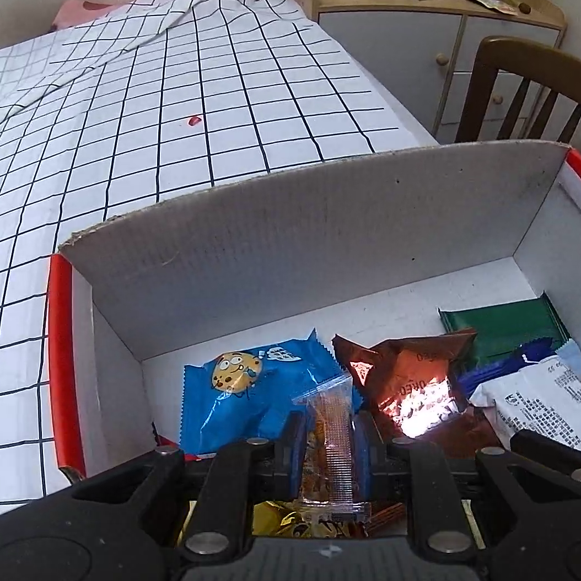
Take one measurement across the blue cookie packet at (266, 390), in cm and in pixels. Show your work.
Actual span ≈ 8.1 cm
Opposite edges: (182, 412), (342, 372)
Apparent span = √((342 - 182)² + (412 - 372)²) = 165 px
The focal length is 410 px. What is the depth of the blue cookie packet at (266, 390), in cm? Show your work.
Depth = focal length × actual span / apparent span = 410 × 8.1 / 165 = 20.1 cm
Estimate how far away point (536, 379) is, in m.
0.182
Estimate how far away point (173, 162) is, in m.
0.330
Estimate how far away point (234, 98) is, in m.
0.386
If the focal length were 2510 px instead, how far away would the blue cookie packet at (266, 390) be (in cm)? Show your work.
Depth = focal length × actual span / apparent span = 2510 × 8.1 / 165 = 123.2 cm
